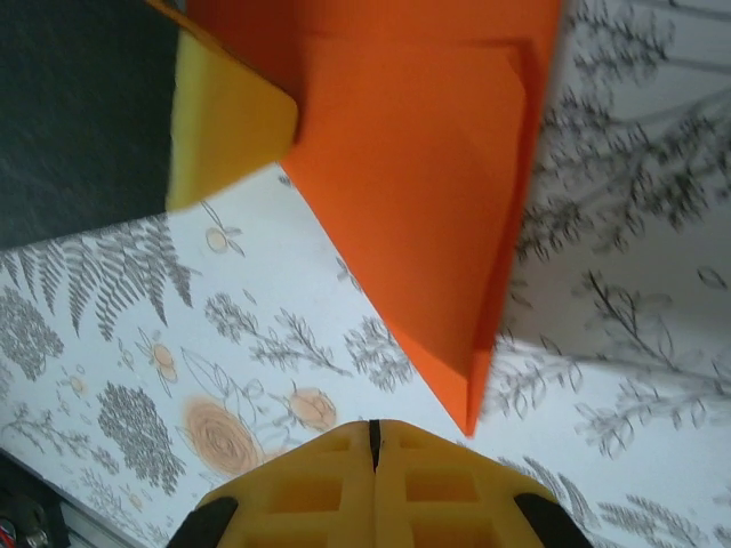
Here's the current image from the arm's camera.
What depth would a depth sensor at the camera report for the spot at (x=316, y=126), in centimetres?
11.5 centimeters
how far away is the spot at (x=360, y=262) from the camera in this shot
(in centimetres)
12.3 centimeters
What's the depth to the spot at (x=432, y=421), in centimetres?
13.2 centimeters
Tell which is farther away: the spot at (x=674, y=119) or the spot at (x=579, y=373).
the spot at (x=579, y=373)
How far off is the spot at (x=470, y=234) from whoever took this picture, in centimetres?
10.6 centimeters
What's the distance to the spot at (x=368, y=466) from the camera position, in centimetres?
7.0 centimeters
